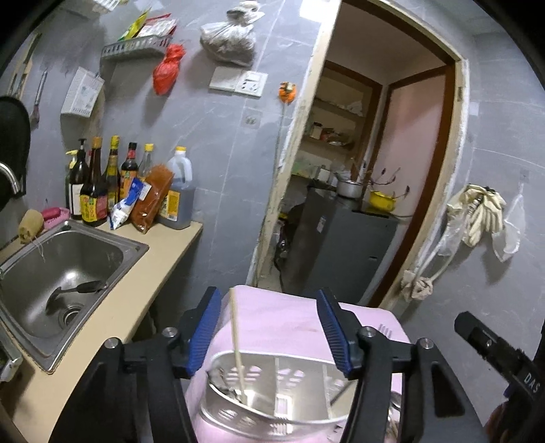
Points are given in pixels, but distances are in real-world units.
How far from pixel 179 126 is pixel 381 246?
1285 millimetres

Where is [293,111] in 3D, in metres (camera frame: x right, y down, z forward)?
(0.077, -0.404, 0.582)

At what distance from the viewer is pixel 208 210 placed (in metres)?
0.70

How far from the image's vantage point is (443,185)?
687 millimetres

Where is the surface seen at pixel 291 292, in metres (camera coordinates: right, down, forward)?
(0.161, 0.400, 1.489)

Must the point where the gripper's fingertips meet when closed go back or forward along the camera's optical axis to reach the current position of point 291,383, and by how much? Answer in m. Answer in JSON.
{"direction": "forward", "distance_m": 0.091}

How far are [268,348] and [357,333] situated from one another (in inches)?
11.57

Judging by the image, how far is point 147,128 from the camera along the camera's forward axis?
0.57 m

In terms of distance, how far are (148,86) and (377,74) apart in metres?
2.04

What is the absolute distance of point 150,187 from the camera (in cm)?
53.9

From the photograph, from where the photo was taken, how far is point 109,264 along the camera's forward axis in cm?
44.1

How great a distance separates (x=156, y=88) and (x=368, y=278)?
5.066 ft

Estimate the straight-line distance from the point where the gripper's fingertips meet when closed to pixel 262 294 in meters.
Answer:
0.35

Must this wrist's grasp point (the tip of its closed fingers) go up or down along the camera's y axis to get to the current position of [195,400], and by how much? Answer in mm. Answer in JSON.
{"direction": "down", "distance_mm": 186}

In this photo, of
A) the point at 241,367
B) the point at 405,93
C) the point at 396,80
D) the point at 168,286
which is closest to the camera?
the point at 241,367

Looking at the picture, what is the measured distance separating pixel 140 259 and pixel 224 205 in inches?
13.64

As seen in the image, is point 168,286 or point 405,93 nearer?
point 168,286

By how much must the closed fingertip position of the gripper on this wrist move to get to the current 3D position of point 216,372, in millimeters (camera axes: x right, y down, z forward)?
(-47, 85, 24)

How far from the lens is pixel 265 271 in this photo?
1.85m

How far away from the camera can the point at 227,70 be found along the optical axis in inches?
19.72

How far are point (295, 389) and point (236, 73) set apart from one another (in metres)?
0.79

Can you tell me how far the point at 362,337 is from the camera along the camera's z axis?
0.236 feet

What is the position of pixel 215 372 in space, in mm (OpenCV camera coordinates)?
(-48, 120, 155)

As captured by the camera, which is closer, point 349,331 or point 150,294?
point 349,331

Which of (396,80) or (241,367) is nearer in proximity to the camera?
(241,367)

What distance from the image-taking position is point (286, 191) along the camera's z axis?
6.411ft

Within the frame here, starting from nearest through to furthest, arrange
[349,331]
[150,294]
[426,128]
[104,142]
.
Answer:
[349,331]
[150,294]
[104,142]
[426,128]
